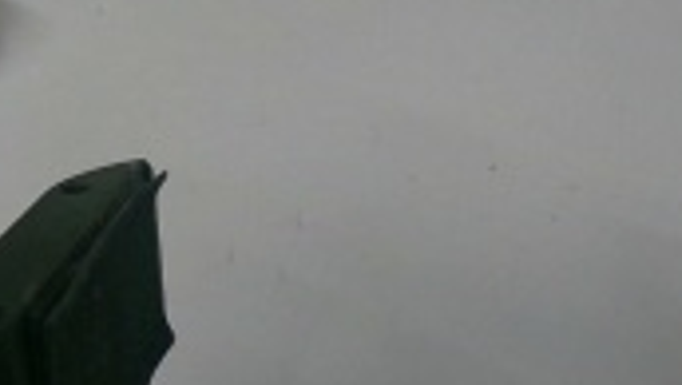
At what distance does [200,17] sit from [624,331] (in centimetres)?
11.1

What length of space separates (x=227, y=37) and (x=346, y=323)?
0.07 metres

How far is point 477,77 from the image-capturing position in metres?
0.16

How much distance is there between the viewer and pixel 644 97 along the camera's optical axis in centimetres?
15.5

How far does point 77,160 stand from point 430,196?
0.07 metres

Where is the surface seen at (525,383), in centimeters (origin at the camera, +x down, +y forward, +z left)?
(2.8, 12.6, -2.7)

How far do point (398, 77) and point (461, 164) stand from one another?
2.5cm

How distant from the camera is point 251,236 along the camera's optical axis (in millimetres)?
150

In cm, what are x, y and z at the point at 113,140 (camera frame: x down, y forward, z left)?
(-1.0, 16.9, 4.4)

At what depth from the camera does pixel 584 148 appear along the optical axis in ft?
0.49

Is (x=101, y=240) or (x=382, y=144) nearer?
(x=101, y=240)

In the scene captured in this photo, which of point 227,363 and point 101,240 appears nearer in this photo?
point 101,240

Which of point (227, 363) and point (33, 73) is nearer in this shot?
point (227, 363)

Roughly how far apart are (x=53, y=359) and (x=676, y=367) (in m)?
0.09

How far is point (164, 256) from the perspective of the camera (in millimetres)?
150

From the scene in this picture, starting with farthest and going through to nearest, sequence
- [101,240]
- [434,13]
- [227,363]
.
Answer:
[434,13] > [227,363] > [101,240]

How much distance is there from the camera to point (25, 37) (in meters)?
0.19

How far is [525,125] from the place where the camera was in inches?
6.12

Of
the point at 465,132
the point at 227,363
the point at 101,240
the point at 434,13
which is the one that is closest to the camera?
the point at 101,240

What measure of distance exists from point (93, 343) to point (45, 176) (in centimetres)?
9.6

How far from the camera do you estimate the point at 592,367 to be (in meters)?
0.13

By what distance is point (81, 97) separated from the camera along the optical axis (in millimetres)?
179

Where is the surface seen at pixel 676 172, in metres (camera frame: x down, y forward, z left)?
(-0.003, 0.144, -0.057)
